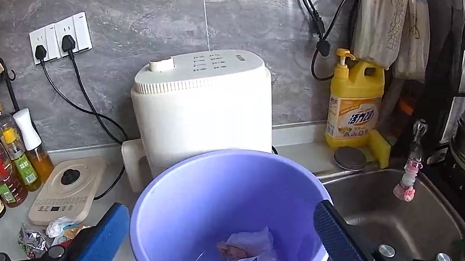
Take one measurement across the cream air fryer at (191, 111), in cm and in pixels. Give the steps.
True span: about 18.5 cm
Edge pixels: (138, 128), (271, 88)
Span in the image = sqrt((271 - 138)^2 + (128 - 88)^2) = 139 px
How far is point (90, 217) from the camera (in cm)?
41.0
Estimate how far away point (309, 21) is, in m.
0.445
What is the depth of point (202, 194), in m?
0.301
